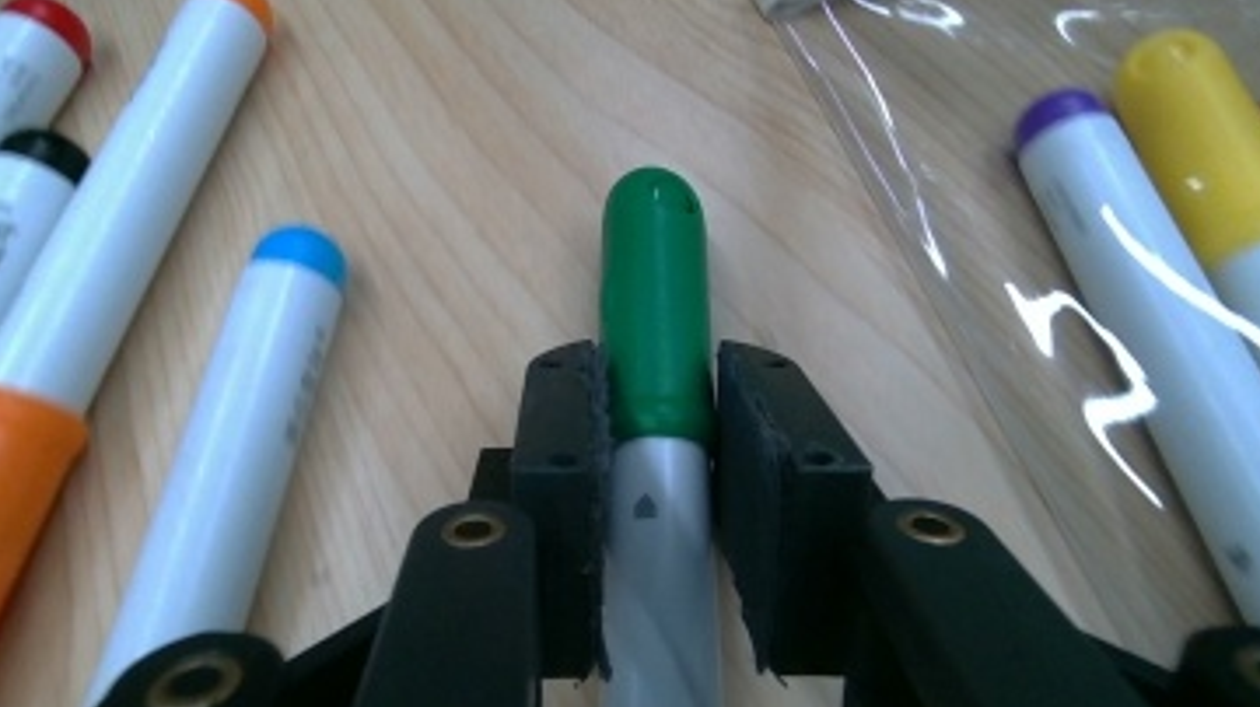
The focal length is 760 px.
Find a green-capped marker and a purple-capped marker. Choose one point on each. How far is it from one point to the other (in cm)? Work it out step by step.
Green-capped marker: at (652, 309), depth ≈ 9.4 cm
Purple-capped marker: at (1184, 390), depth ≈ 10.9 cm
Offset in the image plane ≈ 7.9 cm
Depth offset = 10.9 − 9.4 = 1.5 cm
Straight-line distance = √(offset in the image plane² + depth offset²) = √(7.9² + 1.5²) = 8.0 cm
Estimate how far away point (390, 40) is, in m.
0.153
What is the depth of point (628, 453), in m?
0.088
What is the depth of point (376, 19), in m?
0.156
